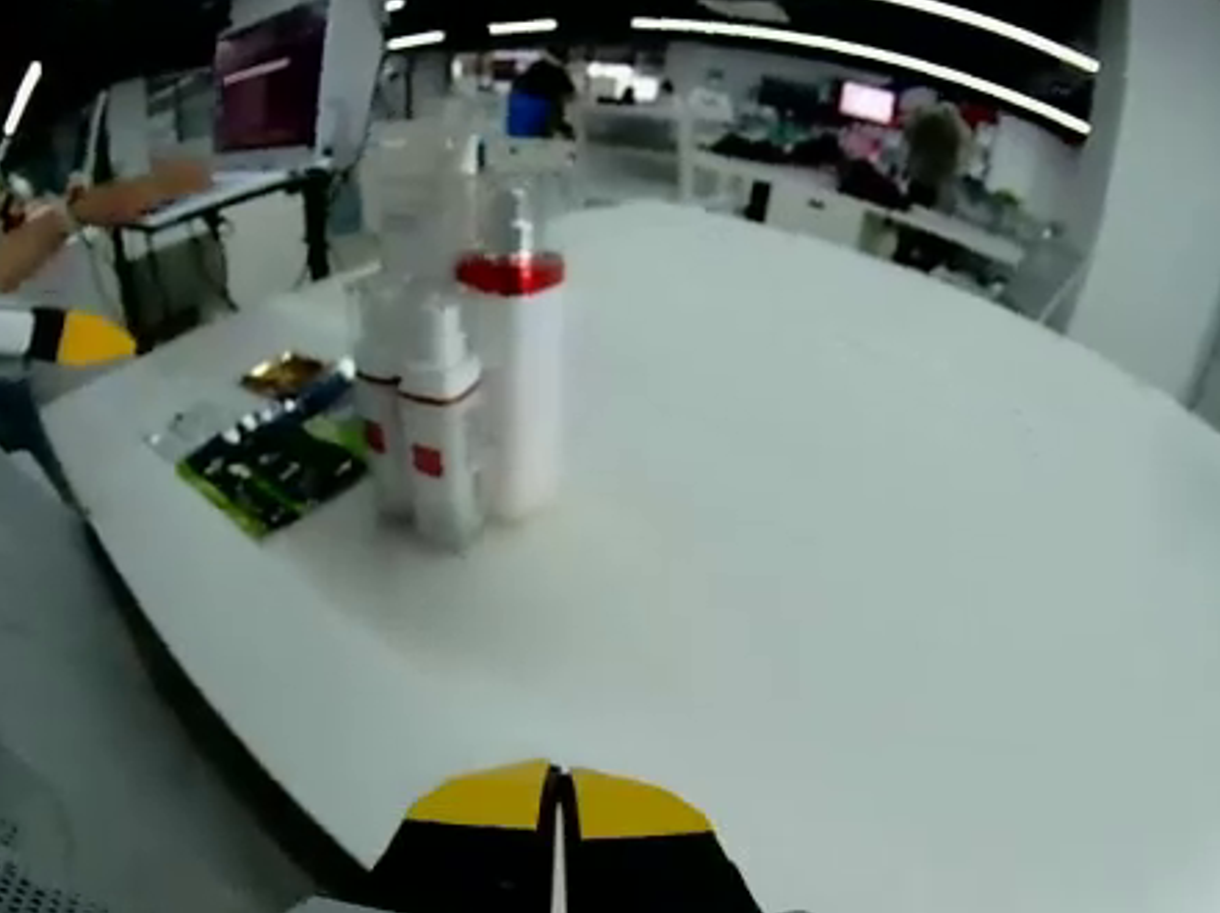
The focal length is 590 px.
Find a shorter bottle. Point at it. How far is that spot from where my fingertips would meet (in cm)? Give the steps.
Where the fingertips would meet: pixel (610, 734), depth: about 12.8 cm
Shorter bottle: pixel (438, 380), depth: about 22.3 cm
Ahead = object depth - fingertip depth = 22.3 - 12.8 = 9.5 cm
Right of the fingertips: about -6.0 cm
Down from the fingertips: about -10.0 cm
Distance = sqrt(ahead^2 + right^2 + down^2) = sqrt(9.5^2 + (-6.0)^2 + (-10.0)^2) = 15.0 cm
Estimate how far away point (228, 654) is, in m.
0.22
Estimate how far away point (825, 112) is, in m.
3.90
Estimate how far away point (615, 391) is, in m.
0.42
